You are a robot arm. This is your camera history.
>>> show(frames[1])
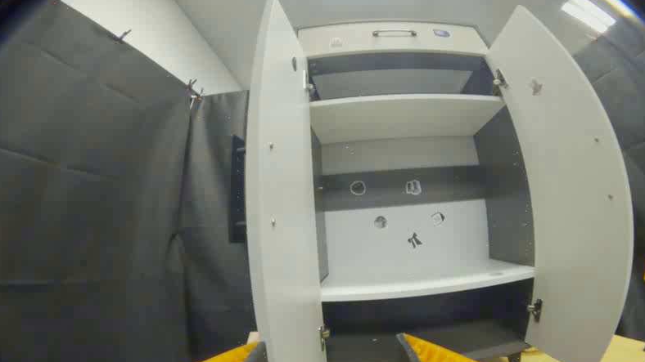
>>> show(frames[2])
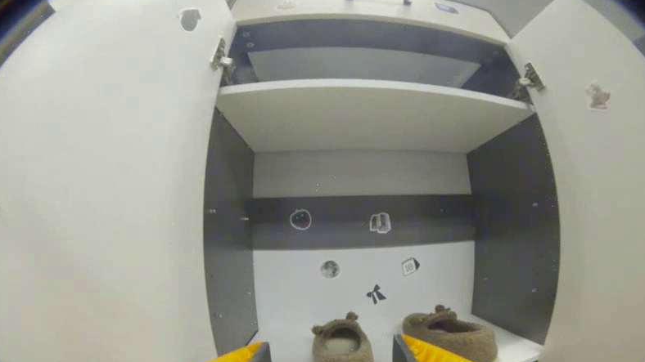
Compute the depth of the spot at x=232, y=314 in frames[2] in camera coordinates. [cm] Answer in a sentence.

Along the camera's viewing axis, the spot at x=232, y=314 in frames[2] is 36.4 cm out.

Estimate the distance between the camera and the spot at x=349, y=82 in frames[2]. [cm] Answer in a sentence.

The spot at x=349, y=82 in frames[2] appears at a camera distance of 35.2 cm.

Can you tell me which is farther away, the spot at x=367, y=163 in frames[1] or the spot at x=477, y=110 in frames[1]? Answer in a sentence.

Comparing the spot at x=367, y=163 in frames[1] with the spot at x=477, y=110 in frames[1], the object at greater depth is the spot at x=367, y=163 in frames[1].

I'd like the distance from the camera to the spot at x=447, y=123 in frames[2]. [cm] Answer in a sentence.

The distance between the lens and the spot at x=447, y=123 in frames[2] is 44.1 cm.

